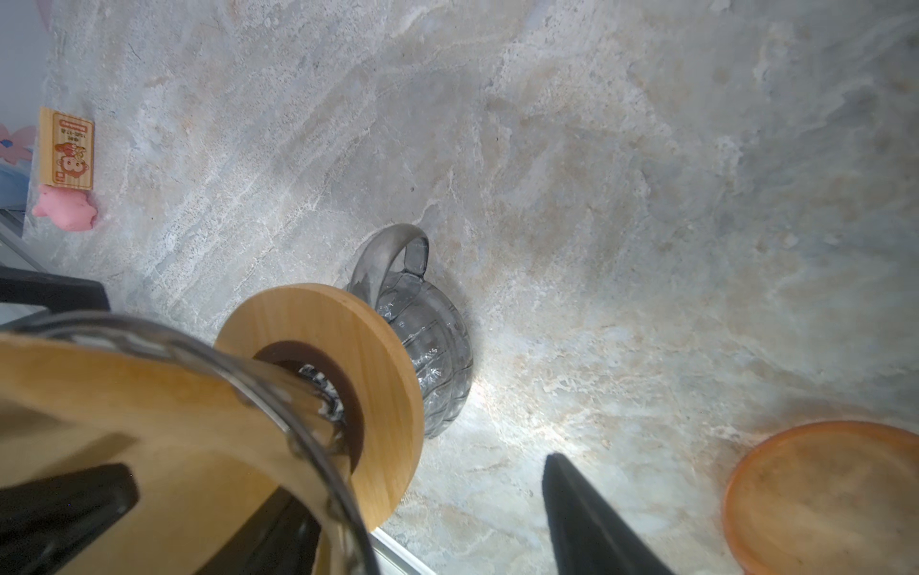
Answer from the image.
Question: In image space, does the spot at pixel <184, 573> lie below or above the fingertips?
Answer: below

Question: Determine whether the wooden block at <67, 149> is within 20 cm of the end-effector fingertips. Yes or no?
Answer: no

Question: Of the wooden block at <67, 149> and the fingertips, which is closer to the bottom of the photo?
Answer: the fingertips

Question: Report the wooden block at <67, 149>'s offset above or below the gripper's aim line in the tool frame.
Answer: up 6.2 cm

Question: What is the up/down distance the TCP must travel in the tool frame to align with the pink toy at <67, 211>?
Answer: up 1.3 cm

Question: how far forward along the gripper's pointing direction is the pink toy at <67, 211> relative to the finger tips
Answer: 23.6 cm

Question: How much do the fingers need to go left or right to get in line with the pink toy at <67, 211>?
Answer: left 33.5 cm

